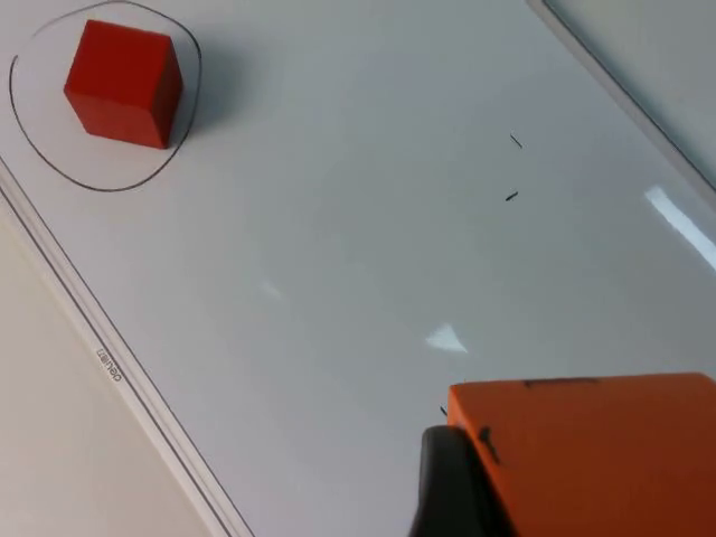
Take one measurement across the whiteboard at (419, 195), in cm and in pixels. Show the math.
Actual size ≈ 35.9 cm
Edge pixels: (147, 372), (594, 83)
Apparent size = √((594 - 147)² + (372 - 83)²) = 532 px
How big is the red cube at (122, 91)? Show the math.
Actual size ≈ 6.9 cm
Edge pixels: (112, 138), (136, 29)
Apparent size = √((136 - 112)² + (138 - 29)²) = 112 px
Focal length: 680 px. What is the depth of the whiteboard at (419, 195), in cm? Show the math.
Distance = focal length × actual size / apparent size = 680 × 35.9 / 532 = 45.9 cm
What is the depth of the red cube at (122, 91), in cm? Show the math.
Distance = focal length × actual size / apparent size = 680 × 6.9 / 112 = 41.9 cm
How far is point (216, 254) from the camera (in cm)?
42.4
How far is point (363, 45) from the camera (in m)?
0.482
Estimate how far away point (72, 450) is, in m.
0.386
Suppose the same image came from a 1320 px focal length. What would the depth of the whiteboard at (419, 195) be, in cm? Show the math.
Distance = focal length × actual size / apparent size = 1320 × 35.9 / 532 = 89.1 cm
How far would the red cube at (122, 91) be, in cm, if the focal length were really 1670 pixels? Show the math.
Distance = focal length × actual size / apparent size = 1670 × 6.9 / 112 = 102.9 cm
